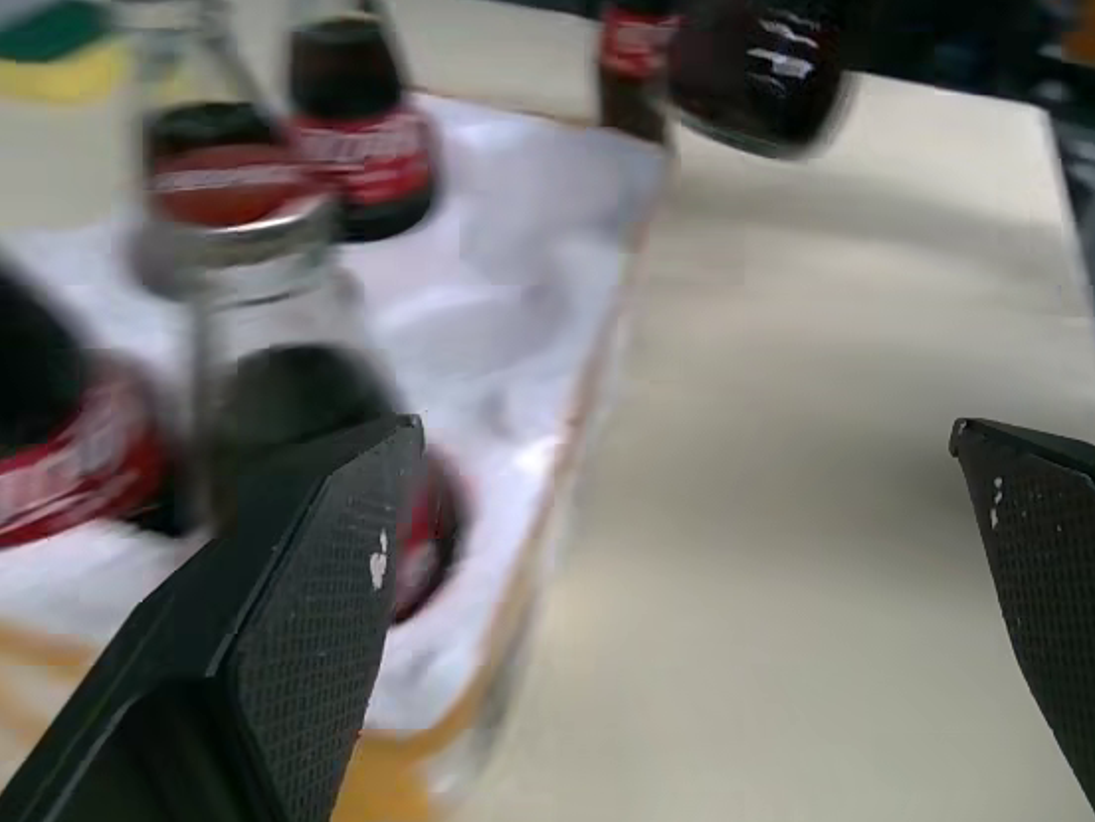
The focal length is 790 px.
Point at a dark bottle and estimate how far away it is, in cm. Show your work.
Pixel: (361, 127)
Edge pixels: (290, 86), (399, 51)
Size in the image = √((399 − 290)² + (86 − 51)²) = 114 px
Physical size ≈ 4.2 cm
Depth = focal length × physical size / size in the image = 790 × 4.2 / 114 = 29.1 cm
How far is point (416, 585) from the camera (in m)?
0.17
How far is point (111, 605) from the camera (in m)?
0.16
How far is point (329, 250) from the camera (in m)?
0.14
